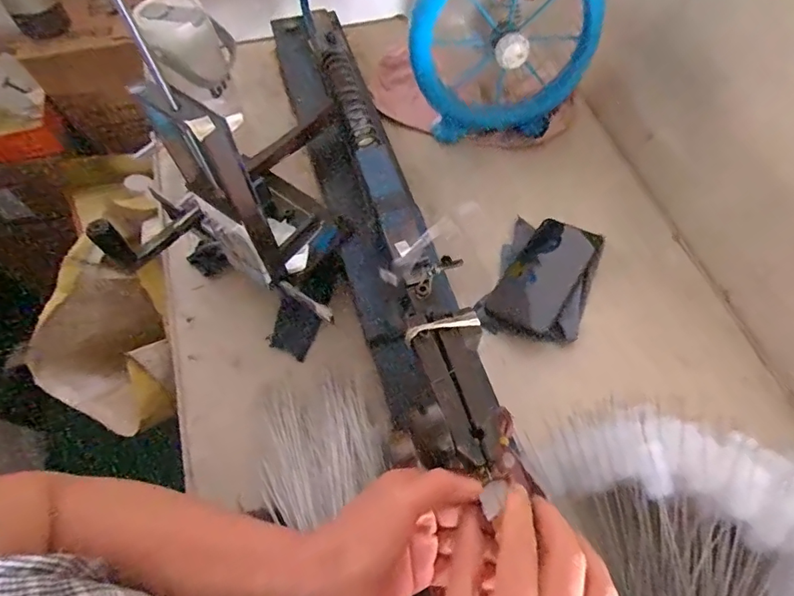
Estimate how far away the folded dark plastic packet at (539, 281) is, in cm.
55.6
